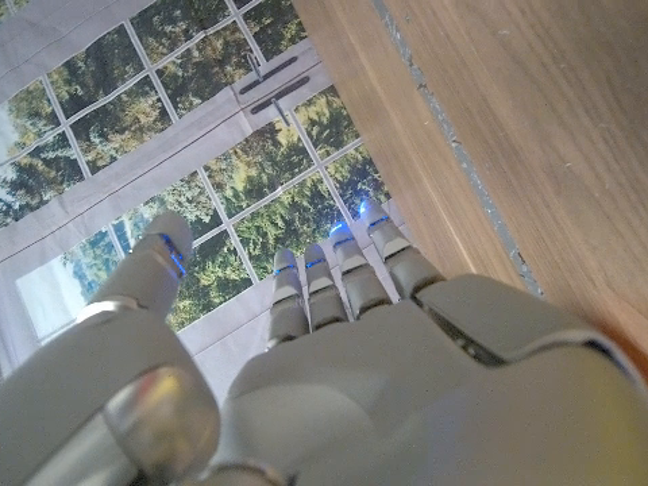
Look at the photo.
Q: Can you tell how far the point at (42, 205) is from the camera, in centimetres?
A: 57.3 centimetres
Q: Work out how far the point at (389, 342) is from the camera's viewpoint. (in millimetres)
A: 74 millimetres
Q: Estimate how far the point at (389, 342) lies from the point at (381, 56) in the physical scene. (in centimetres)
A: 35.1 centimetres
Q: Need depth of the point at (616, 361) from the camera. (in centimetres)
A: 5.4 centimetres
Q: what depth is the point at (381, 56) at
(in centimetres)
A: 34.7 centimetres
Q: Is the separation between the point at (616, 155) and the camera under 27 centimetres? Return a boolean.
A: true
